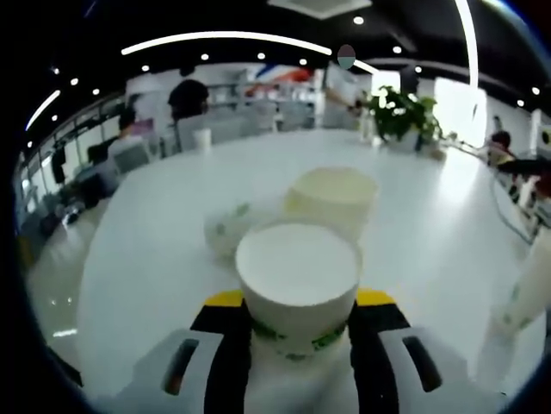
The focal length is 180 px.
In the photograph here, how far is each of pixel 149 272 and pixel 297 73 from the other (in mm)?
6222

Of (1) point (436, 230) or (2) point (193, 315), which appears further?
(1) point (436, 230)

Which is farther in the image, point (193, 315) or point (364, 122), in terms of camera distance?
point (364, 122)

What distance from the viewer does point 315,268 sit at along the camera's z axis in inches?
2.75

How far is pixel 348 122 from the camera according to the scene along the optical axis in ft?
4.105

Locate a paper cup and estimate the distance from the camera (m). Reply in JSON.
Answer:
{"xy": [297, 283], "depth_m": 0.064}

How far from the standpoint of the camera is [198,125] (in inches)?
28.53

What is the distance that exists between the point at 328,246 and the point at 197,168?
51.0 centimetres

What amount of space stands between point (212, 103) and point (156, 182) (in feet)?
15.000

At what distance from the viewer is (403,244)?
0.199 m

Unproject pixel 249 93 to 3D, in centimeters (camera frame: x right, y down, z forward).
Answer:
(-120.6, -323.5, 416.4)

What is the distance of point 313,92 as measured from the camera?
16.720ft

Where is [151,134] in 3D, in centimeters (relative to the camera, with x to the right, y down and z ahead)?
(-202.4, -109.6, 185.0)

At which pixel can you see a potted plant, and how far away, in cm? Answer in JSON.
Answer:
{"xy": [399, 114], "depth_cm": 56.6}

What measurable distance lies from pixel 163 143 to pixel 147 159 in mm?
672

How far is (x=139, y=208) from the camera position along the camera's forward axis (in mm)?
284

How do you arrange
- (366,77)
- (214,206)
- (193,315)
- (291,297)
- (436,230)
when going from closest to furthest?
(291,297) < (193,315) < (436,230) < (214,206) < (366,77)

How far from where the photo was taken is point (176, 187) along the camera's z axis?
0.363 meters

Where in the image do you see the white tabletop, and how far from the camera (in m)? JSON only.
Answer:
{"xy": [155, 259], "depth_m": 0.175}

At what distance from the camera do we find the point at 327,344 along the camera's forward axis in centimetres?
7.9
